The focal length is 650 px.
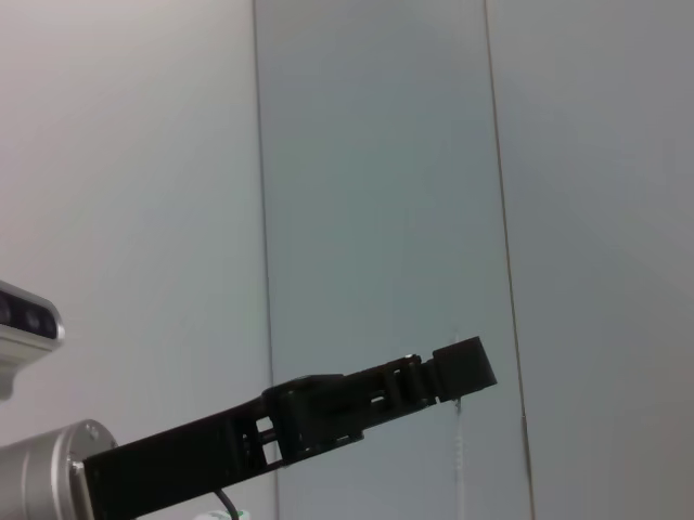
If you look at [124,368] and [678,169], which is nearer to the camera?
[678,169]

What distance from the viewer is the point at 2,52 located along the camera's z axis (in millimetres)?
747

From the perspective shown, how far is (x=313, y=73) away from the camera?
2.695ft

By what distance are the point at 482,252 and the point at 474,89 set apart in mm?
154

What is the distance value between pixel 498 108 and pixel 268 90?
0.415m

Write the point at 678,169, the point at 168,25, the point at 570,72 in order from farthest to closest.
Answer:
1. the point at 168,25
2. the point at 570,72
3. the point at 678,169

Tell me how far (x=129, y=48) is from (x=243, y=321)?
1.219ft

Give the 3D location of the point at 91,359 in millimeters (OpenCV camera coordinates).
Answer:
(-297, 110, 748)

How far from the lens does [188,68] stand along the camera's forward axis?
86.9cm

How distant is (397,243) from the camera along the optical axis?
2.248 ft

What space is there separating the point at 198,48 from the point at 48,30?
0.609 ft

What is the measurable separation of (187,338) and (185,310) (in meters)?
0.035

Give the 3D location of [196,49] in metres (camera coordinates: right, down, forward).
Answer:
(-0.210, -0.284, 0.880)

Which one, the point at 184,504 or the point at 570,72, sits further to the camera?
the point at 184,504

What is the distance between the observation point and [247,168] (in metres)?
0.897

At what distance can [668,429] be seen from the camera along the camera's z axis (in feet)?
1.510

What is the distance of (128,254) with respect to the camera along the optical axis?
0.789 m

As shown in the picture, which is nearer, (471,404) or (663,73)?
(663,73)

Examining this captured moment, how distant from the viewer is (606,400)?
0.497m

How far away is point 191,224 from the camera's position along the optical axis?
838mm

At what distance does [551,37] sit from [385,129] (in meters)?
0.208

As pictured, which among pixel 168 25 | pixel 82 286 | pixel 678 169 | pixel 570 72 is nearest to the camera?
pixel 678 169

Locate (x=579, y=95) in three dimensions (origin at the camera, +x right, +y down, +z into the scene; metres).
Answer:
(0.180, -0.133, 0.530)
